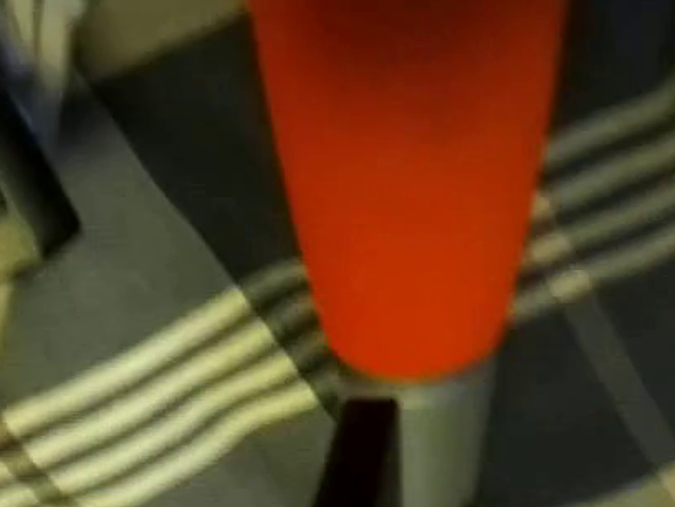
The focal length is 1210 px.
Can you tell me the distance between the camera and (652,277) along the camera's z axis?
0.967 feet

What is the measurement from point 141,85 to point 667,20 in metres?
0.118

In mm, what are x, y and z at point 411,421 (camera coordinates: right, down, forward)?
(19, 42, 301)

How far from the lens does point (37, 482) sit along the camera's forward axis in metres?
0.346

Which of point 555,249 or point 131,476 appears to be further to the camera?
point 131,476

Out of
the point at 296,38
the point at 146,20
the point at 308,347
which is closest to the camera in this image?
the point at 296,38

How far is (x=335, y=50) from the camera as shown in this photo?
0.233 m

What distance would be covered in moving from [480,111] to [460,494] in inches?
4.85

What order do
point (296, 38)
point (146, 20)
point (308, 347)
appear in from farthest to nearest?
point (308, 347), point (146, 20), point (296, 38)

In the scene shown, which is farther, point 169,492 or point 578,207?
point 169,492

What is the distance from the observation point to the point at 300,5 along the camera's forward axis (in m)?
0.230

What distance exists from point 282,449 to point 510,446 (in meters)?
0.063

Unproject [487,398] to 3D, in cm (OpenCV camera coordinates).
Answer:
(3.9, 3.8, 31.2)

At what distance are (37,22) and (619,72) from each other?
124mm

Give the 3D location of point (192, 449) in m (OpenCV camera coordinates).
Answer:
(-0.039, 0.054, 0.338)

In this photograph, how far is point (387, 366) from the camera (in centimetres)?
28.4

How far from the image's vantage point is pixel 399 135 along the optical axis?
0.787 feet

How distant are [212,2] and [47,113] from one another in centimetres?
4.2

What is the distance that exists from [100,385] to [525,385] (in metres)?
0.111

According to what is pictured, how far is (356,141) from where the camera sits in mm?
243

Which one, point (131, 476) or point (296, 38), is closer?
point (296, 38)

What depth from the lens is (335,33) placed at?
0.231 m

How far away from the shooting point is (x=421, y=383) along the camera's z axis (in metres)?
0.291
